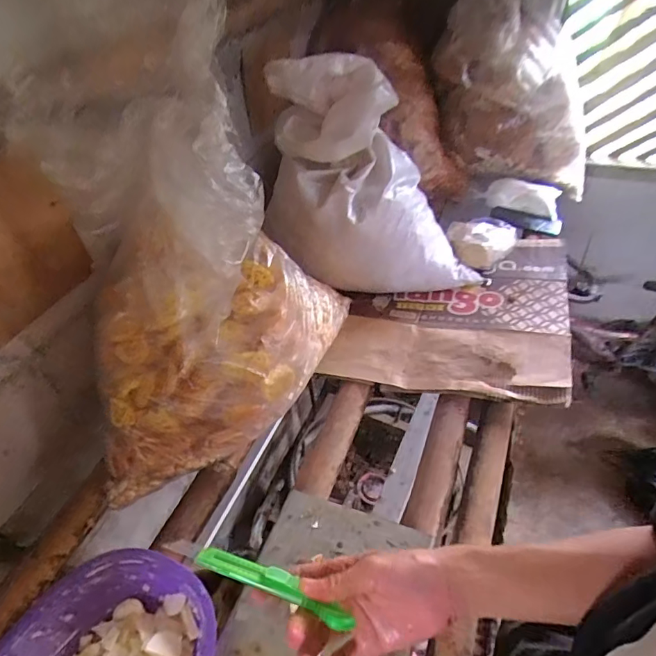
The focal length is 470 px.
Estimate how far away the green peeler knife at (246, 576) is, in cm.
40.0
